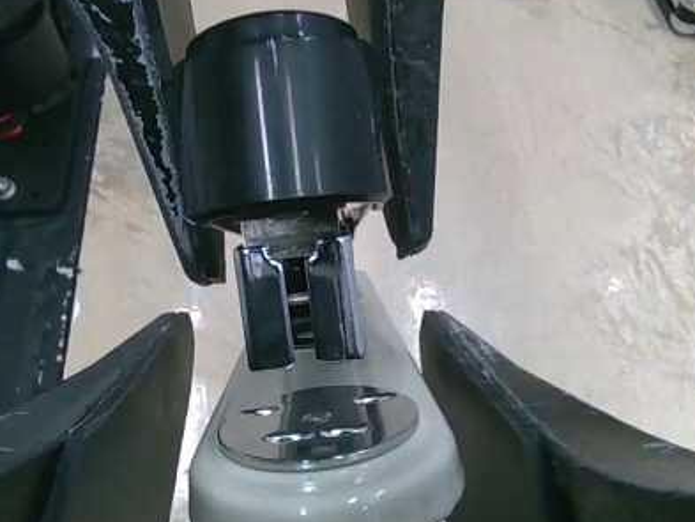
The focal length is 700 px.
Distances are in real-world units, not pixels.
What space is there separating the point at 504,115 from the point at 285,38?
1.258ft

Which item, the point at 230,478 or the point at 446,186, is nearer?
the point at 230,478

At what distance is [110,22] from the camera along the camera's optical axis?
0.089 m

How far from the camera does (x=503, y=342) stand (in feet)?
1.205

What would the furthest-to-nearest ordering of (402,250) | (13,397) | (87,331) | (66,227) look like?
(66,227)
(87,331)
(13,397)
(402,250)

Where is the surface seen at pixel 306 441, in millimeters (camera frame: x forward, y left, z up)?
(87, 5, -22)

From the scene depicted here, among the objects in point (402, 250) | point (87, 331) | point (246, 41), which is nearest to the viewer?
point (246, 41)

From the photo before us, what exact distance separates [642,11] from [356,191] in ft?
1.601

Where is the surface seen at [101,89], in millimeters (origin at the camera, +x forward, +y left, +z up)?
(454, 165, 115)

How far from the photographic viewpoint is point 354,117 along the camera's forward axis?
8.5cm

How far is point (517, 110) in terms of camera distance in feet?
1.466

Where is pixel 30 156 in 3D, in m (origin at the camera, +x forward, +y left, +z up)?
(0.415, 0.194, 0.064)

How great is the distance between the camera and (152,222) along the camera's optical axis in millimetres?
403

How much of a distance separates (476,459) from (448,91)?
0.384 metres

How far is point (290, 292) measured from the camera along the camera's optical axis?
9.2 centimetres

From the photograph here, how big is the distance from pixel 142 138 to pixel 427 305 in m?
0.293

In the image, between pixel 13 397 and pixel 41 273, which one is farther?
pixel 41 273

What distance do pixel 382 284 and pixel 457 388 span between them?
0.272 metres

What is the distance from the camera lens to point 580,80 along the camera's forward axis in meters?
0.459

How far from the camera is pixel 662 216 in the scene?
40.6 centimetres

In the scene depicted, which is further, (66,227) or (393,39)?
(66,227)

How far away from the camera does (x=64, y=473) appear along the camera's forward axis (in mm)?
71
